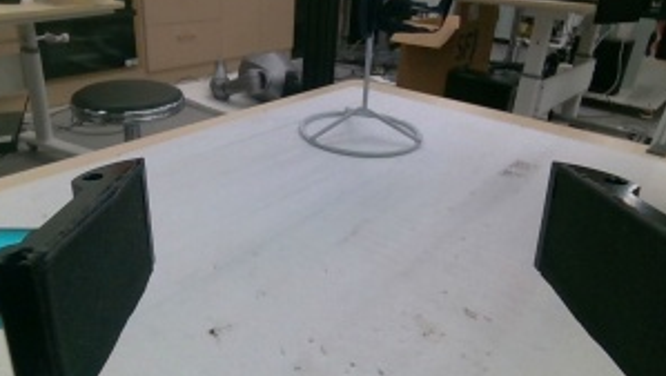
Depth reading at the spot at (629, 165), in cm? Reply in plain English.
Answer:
Depth: 52.2 cm.
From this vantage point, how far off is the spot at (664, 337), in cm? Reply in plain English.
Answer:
Approximately 6.5 cm.
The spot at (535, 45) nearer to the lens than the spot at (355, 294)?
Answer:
no
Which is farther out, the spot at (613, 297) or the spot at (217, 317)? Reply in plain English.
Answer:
My answer is the spot at (217, 317).
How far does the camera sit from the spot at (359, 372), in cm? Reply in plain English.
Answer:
The spot at (359, 372) sits about 24.4 cm away.
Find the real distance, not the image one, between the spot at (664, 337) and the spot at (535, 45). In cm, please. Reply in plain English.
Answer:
About 212.9 cm apart.
